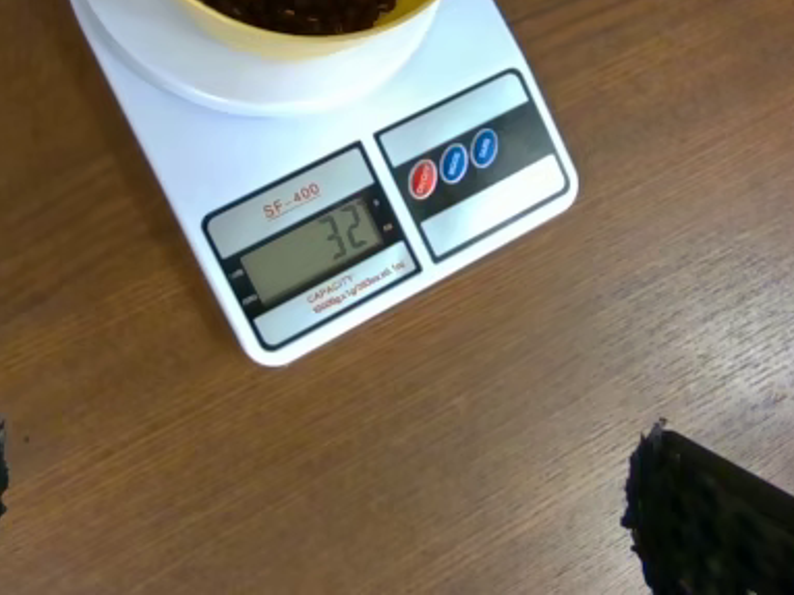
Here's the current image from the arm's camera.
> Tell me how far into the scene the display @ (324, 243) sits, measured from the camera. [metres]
I'd say 0.255 metres.
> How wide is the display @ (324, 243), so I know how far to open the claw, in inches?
About 0.8 inches, judging by the image.
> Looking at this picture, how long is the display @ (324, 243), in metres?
It measures roughly 0.051 metres.
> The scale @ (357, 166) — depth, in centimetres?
Its depth is about 25.7 centimetres.
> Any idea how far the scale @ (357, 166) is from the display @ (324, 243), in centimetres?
Somewhere around 3.2 centimetres.
